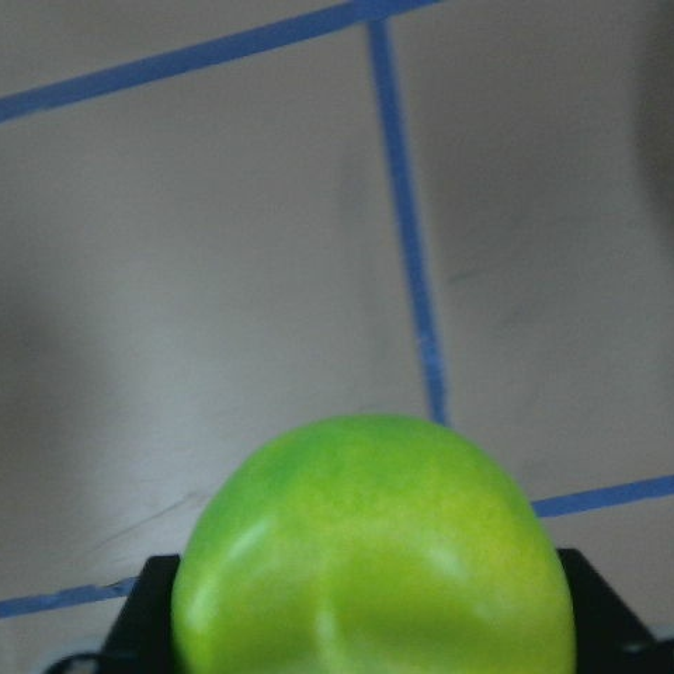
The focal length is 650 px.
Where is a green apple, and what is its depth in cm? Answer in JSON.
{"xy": [369, 546], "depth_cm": 13.5}
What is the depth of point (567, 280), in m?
0.29
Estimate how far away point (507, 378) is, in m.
0.30
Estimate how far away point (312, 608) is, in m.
0.14
